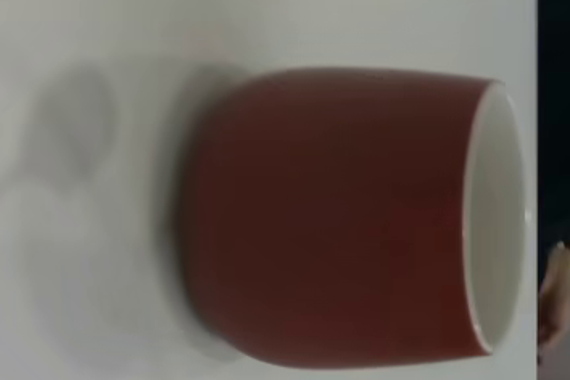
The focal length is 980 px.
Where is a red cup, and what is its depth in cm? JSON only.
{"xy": [343, 214], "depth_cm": 26.3}
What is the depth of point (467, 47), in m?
0.602
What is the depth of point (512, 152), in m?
0.312
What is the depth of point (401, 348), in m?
0.277
